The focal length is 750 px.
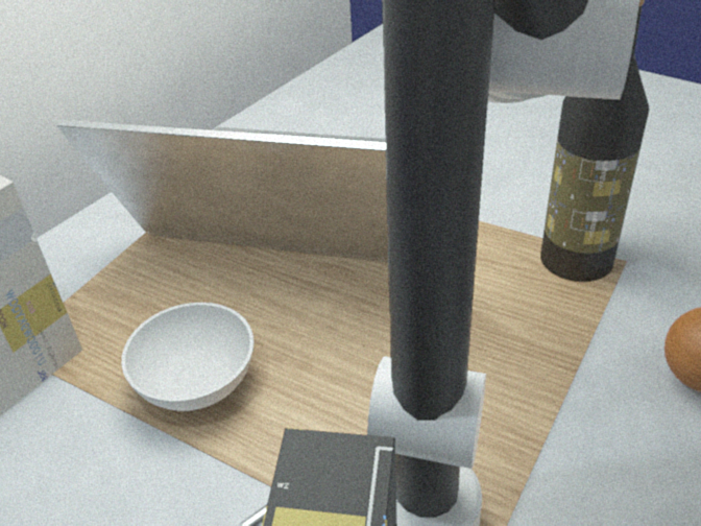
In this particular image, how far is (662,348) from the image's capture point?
0.731 m

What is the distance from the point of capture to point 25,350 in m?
0.698

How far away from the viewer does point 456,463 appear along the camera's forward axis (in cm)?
50.2

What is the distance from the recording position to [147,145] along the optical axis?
2.310 ft

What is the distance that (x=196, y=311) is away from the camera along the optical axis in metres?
0.742

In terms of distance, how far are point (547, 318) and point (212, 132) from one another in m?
0.377

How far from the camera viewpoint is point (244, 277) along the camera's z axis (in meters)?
0.836

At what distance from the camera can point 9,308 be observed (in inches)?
26.24

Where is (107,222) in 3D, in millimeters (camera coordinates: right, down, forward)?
(-307, -51, 932)

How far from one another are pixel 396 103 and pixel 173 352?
0.465m

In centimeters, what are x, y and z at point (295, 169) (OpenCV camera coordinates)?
(-5.1, -8.7, 69.3)

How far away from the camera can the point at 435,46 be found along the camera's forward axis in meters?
0.325

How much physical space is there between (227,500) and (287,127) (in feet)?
1.984

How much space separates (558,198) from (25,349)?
0.539m

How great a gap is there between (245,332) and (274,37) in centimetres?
74.6

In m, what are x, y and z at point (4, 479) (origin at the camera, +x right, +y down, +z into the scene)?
(-0.307, 0.192, 0.649)

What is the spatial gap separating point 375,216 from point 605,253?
0.239m

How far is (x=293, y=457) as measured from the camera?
0.423 meters
